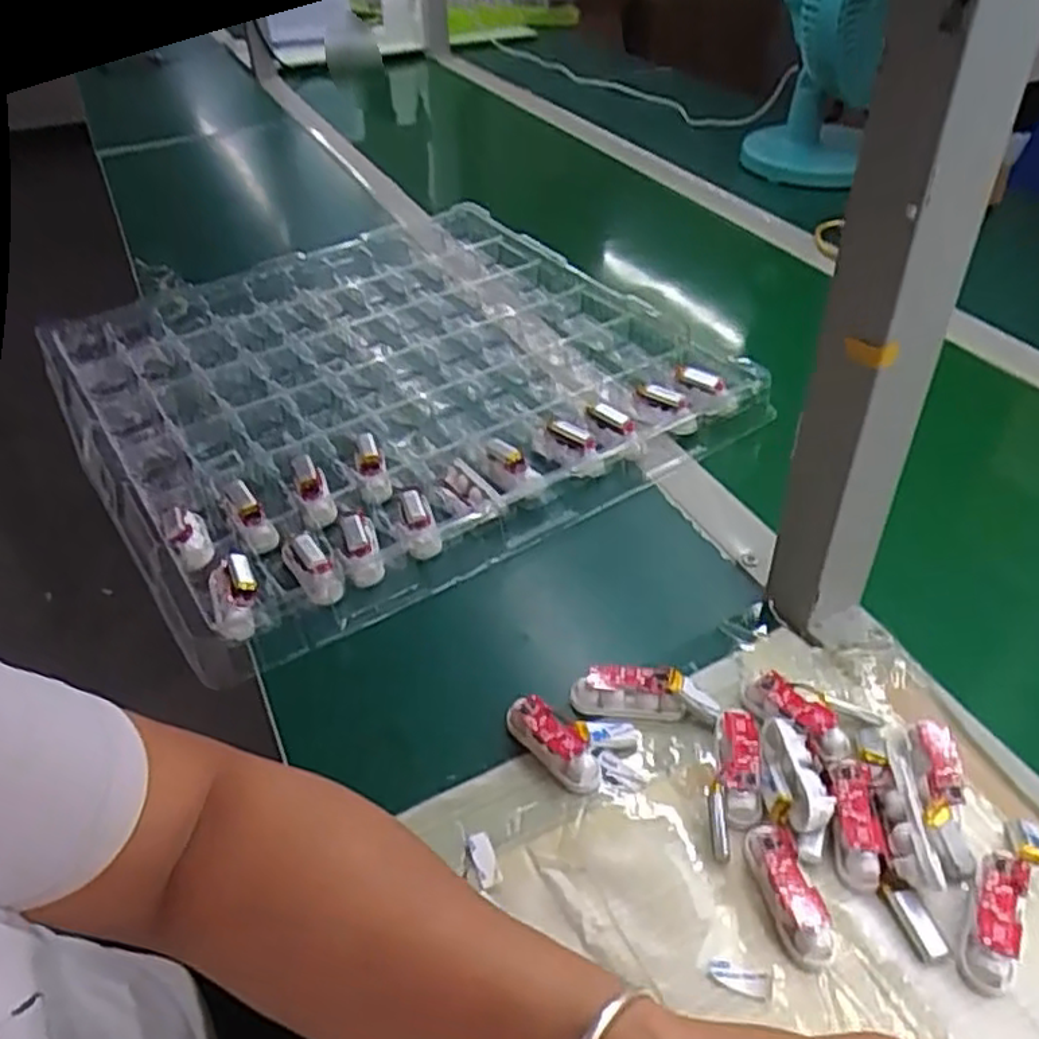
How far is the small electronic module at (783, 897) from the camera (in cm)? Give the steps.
Endpoints: (760, 824), (821, 970)
Physical span: about 7.1 cm
Apparent span = sqrt((821 - 760)^2 + (970 - 824)^2) = 158 px
Focal length: about 840 px
Distance = focal length * physical span / apparent span = 840 * 7.1 / 158 = 37.7 cm
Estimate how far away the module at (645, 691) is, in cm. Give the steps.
Endpoints: (570, 698), (720, 707)
Physical span: about 8.2 cm
Apparent span = sqrt((720 - 570)^2 + (707 - 698)^2) = 150 px
Distance = focal length * physical span / apparent span = 840 * 8.2 / 150 = 45.9 cm
